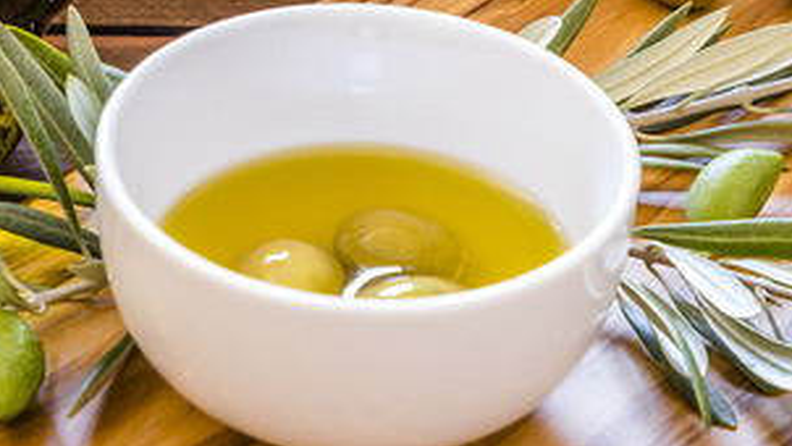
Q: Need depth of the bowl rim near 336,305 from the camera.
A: 49.5 cm
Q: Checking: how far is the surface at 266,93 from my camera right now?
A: 56.0 cm
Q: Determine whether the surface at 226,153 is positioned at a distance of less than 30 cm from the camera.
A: no
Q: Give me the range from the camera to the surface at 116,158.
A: 52.9 cm
